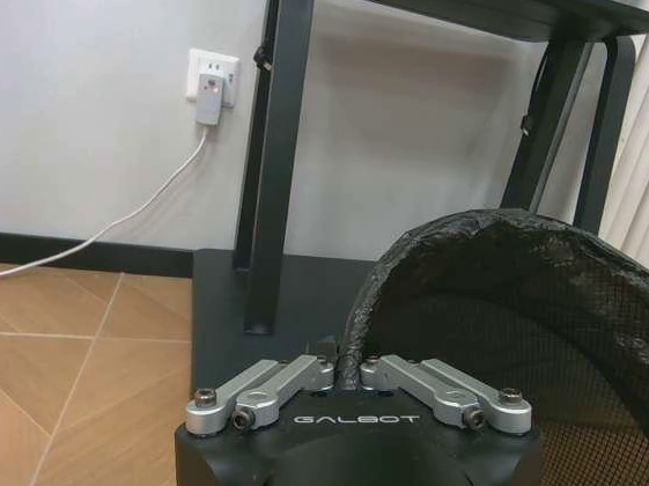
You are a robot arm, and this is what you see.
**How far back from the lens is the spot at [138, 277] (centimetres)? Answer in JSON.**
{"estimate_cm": 88.3}

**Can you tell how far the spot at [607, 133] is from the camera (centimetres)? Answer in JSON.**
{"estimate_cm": 71.0}

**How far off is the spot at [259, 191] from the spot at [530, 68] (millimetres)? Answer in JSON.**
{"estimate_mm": 661}

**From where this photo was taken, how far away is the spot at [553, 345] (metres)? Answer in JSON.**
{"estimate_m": 0.275}

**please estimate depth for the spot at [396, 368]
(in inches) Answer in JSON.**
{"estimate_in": 6.7}

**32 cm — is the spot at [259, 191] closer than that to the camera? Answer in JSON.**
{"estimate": false}

